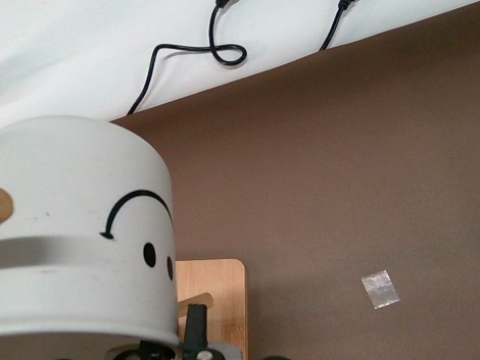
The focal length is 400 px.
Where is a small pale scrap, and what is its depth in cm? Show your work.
Position in the image: (379, 287)
Edge pixels: (373, 274), (387, 304)
Size in the image = √((387 − 373)² + (304 − 274)²) = 33 px
Actual size ≈ 2.9 cm
Distance from the camera = focal length × actual size / size in the image = 400 × 2.9 / 33 = 35.2 cm
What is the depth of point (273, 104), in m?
0.474
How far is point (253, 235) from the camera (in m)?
0.417
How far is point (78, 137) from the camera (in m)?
0.149
